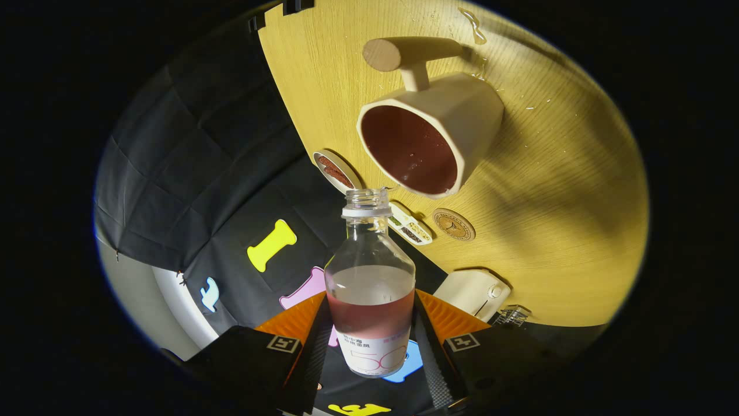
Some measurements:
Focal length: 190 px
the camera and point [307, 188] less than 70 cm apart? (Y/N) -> N.
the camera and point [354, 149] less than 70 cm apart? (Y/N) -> Y.
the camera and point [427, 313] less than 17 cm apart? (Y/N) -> Y.
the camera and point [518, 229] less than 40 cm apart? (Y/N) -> Y.
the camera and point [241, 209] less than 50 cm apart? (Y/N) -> N.
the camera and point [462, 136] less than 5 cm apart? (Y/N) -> N.
